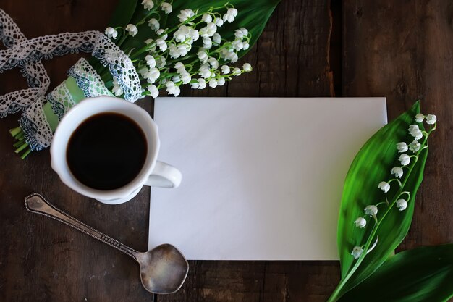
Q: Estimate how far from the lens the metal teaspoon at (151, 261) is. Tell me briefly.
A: Roughly 52.8 cm.
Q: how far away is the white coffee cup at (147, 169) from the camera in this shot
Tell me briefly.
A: Estimated at 46.2 cm.
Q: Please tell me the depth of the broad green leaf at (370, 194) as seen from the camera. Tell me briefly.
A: Roughly 52.8 cm from the viewpoint.
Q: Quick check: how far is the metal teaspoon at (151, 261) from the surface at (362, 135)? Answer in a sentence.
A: I'd say 18.5 cm.
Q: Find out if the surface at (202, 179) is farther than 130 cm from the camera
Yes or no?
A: No
